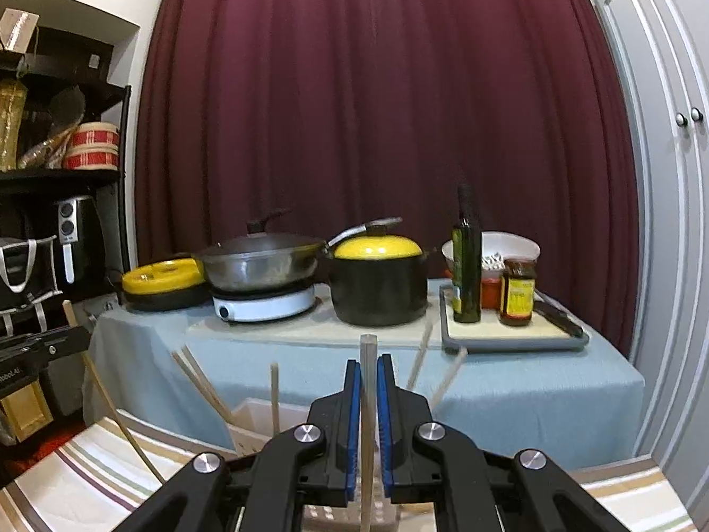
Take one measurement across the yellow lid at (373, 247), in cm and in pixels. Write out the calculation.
Actual span ≈ 17.5 cm
Edge pixels: (336, 248), (419, 246)
Span in pixels = √((419 - 336)² + (248 - 246)²) = 83 px
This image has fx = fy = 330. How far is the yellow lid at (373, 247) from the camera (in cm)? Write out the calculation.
Distance = focal length × actual span / span in pixels = 330 × 17.5 / 83 = 69.6 cm
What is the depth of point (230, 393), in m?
0.57
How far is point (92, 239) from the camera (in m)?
0.79
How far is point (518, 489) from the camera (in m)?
0.06
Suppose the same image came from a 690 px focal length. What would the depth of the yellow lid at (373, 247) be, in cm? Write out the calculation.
Distance = focal length × actual span / span in pixels = 690 × 17.5 / 83 = 145.5 cm
